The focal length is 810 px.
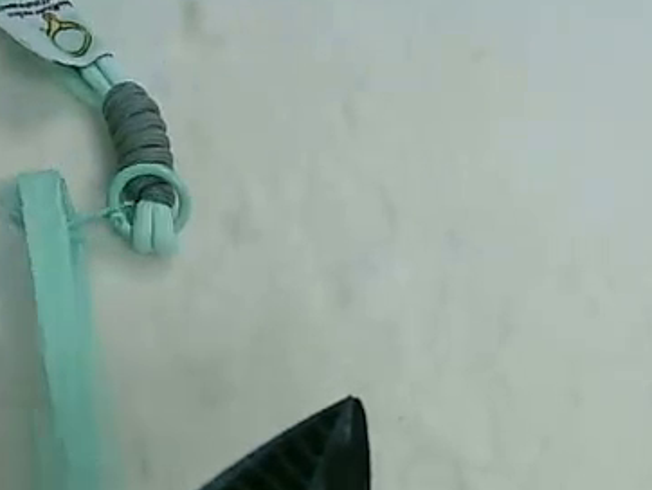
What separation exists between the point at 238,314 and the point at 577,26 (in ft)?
0.52

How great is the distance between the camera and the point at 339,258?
25.4 centimetres

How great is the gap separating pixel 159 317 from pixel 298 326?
4.0 cm

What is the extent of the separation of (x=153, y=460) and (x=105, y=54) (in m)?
0.13

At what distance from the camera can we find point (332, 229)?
0.26 m

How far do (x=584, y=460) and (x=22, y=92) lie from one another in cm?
20.8

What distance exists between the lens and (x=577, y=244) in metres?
0.26

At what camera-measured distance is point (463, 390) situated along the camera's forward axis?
239 mm

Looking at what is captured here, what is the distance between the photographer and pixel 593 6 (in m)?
0.29

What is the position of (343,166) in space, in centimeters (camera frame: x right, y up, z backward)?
(0.6, 2.5, -26.7)

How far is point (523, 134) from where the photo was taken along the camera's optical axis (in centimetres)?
27.2

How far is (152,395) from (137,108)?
8.6cm

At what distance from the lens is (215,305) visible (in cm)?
24.8

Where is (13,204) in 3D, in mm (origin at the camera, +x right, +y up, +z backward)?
(-92, 12, -259)

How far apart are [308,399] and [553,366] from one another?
0.247 ft

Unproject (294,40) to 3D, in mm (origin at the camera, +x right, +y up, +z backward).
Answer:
(-10, 69, -285)

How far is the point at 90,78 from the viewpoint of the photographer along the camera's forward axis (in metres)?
0.27

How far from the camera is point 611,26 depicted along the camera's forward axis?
0.29 metres
